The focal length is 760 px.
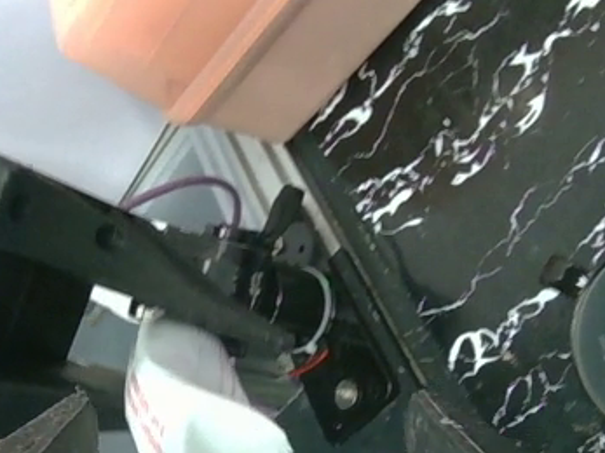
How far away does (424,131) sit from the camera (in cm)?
54.5

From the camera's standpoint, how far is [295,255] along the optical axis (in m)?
0.598

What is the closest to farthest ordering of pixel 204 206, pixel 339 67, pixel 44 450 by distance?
pixel 44 450
pixel 339 67
pixel 204 206

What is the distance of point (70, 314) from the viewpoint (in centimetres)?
25.3

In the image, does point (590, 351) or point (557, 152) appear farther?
point (557, 152)

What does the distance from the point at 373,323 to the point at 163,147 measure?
37.2 centimetres

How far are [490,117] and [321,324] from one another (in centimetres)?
18.1

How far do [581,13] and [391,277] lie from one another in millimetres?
202

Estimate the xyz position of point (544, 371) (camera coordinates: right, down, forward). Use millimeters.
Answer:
(137, 83, 429)

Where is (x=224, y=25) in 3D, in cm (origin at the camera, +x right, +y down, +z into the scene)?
(-5.5, -13.9, 54.0)

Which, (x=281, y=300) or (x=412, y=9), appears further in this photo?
(x=412, y=9)

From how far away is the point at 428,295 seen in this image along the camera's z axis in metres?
0.503

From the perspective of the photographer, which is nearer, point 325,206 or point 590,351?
point 590,351

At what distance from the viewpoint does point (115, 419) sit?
0.232 metres

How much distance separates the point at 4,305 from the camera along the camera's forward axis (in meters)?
0.221

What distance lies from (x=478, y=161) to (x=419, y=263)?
0.077 metres

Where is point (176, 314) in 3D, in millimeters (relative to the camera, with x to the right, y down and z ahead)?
(-39, 27, 231)

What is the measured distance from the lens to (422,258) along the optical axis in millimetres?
514

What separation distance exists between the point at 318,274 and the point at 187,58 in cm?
18.3

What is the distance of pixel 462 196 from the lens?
1.654ft

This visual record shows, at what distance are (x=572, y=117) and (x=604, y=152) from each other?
1.29 inches

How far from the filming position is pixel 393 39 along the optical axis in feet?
1.938

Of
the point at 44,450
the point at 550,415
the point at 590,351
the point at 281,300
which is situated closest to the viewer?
the point at 44,450
